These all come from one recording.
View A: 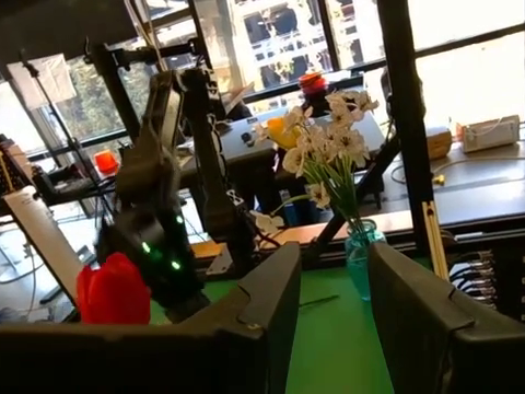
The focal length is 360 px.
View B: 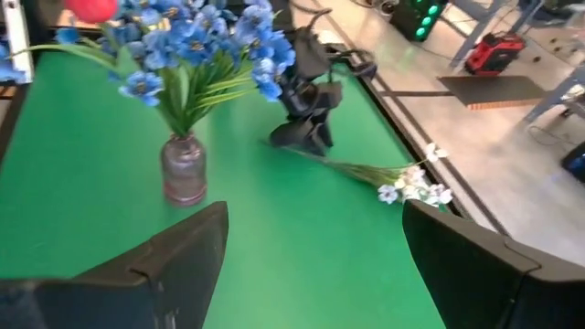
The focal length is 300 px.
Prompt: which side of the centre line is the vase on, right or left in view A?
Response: right

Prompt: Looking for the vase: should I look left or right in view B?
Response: left

